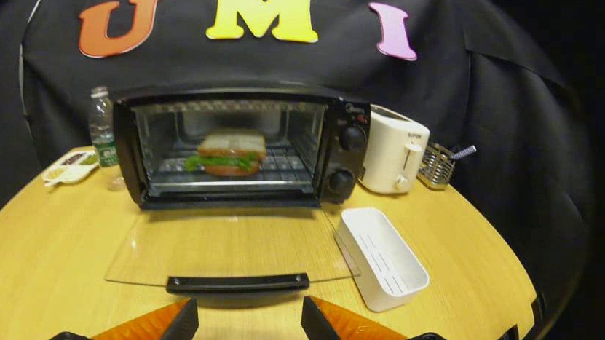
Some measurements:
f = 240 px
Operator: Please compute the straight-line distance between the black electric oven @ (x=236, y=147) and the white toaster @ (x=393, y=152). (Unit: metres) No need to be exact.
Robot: About 0.26 metres, straight-line.
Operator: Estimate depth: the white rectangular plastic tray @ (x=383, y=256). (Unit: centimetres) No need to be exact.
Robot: It's about 27 centimetres away.
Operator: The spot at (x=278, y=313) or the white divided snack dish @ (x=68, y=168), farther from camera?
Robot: Looks like the white divided snack dish @ (x=68, y=168).
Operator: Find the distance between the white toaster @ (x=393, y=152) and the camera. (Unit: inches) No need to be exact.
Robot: It's about 15 inches away.
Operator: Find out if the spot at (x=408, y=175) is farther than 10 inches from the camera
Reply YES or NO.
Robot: YES
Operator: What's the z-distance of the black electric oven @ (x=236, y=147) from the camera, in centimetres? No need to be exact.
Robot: Approximately 33 centimetres.
